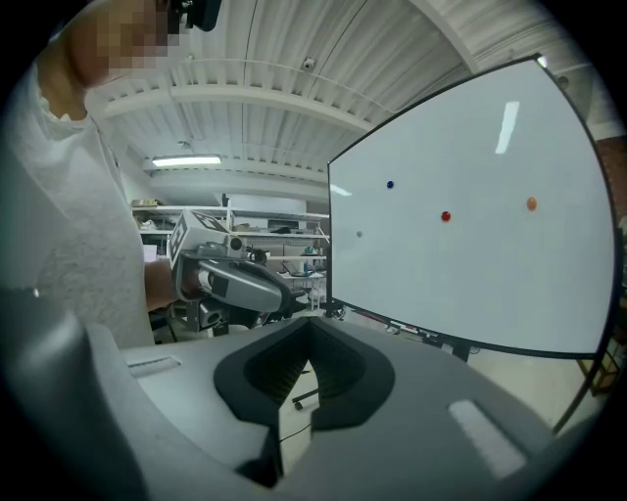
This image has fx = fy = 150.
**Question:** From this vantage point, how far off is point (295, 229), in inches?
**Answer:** Maybe 118.3 inches.

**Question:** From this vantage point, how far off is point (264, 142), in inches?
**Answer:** Maybe 81.0 inches.

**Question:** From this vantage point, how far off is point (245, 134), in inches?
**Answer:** Maybe 71.6 inches.

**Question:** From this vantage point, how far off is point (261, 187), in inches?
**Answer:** Maybe 118.3 inches.

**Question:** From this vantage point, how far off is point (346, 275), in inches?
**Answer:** Maybe 31.3 inches.

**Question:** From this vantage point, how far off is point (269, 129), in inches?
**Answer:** Maybe 70.8 inches.

